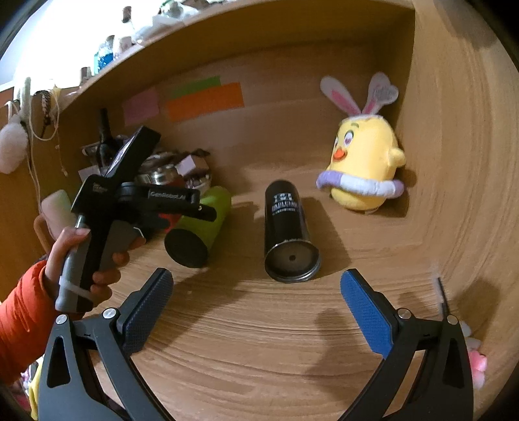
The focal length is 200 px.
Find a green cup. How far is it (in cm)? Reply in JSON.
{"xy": [188, 243], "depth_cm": 25.2}
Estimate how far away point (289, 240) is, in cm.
19.9
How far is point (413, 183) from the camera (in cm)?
25.4
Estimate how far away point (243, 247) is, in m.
0.30
